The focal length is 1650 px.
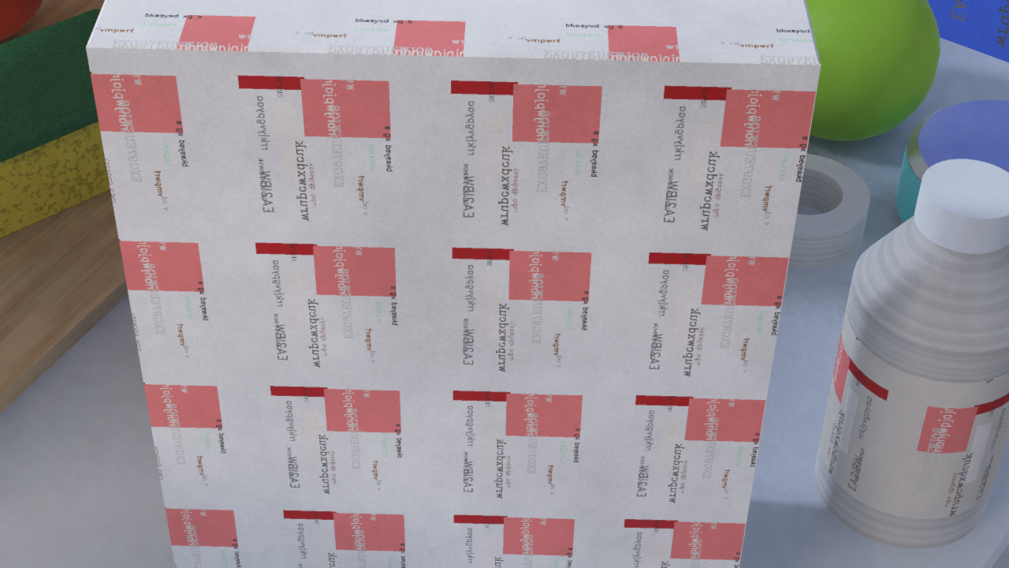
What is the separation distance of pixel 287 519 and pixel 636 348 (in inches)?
4.83

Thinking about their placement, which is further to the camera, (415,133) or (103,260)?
(103,260)

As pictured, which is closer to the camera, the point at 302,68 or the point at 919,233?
the point at 302,68

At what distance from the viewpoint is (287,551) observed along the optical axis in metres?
0.500

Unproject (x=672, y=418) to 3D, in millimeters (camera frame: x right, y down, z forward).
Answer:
(47, 38, 460)

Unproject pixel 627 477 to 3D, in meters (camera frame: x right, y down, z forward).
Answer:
(0.036, 0.056, 0.476)

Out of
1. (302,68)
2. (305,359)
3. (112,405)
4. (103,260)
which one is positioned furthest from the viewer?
(103,260)

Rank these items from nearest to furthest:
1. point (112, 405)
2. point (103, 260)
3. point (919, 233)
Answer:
1. point (919, 233)
2. point (112, 405)
3. point (103, 260)

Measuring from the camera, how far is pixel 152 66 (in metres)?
0.389

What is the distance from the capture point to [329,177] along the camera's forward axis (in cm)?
40.9

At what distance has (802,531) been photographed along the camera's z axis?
556 mm

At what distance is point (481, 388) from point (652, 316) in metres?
0.053

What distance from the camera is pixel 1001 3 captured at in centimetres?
113.6

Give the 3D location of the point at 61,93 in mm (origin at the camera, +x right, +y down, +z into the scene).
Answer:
(-179, -77, 664)

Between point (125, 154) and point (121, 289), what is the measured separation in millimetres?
242

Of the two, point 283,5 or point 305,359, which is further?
point 305,359

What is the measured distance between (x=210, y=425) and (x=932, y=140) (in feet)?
1.134

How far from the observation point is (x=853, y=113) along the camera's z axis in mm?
694

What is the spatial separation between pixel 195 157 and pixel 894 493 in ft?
0.855

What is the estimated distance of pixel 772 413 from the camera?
599mm

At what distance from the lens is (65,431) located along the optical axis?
0.586 meters

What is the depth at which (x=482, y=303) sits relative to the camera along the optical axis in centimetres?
43.4

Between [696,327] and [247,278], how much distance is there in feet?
0.391
